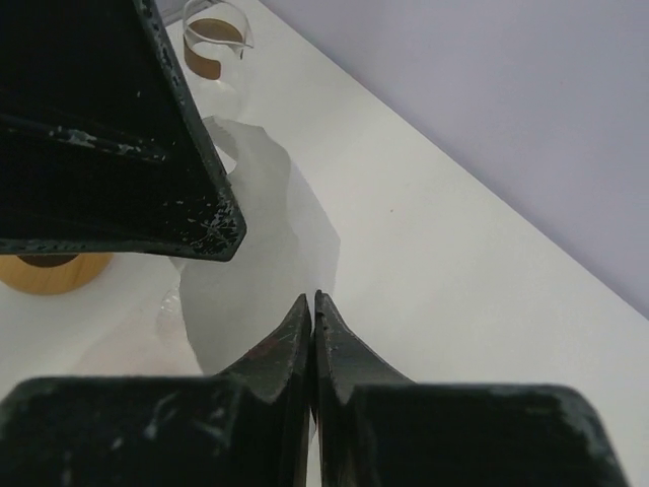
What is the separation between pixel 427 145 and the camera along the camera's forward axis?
0.640 meters

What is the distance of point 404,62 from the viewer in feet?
1.911

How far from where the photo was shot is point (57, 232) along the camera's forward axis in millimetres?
78

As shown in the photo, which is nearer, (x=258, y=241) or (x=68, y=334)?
(x=258, y=241)

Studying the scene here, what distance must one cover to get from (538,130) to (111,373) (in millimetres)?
592

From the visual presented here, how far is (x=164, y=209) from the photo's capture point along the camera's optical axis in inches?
3.64

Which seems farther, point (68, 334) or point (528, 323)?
point (528, 323)

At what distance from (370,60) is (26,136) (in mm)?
625

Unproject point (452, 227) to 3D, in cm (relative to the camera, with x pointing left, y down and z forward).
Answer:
(-19.0, -2.8, 58.7)

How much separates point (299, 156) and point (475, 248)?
0.288m

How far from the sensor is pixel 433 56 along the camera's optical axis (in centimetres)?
55.0

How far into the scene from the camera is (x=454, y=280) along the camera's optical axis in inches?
21.68

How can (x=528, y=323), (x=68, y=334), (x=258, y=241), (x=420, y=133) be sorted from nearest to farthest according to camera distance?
(x=258, y=241) → (x=68, y=334) → (x=528, y=323) → (x=420, y=133)

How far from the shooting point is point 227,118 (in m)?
0.552

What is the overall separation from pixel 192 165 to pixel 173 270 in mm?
388

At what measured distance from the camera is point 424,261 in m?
0.549

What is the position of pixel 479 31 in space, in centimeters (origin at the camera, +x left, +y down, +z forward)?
(-19.4, -26.9, 49.2)
